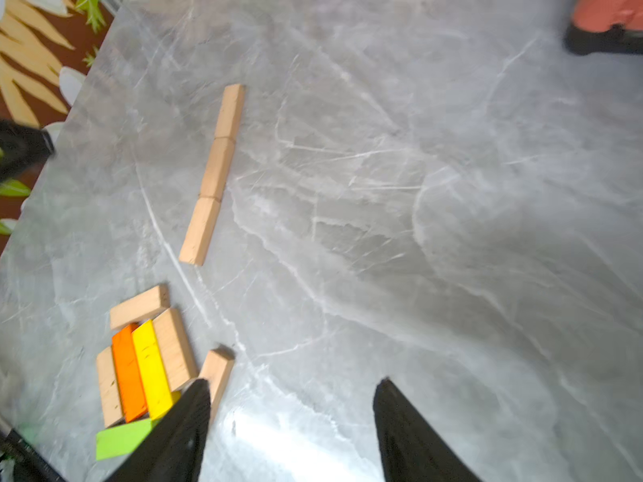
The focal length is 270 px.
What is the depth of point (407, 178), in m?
0.259
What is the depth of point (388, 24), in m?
0.316
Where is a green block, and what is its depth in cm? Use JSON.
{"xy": [118, 440], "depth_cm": 27.8}
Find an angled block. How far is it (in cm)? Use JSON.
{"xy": [169, 327], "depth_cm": 29.3}
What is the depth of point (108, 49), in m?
0.545
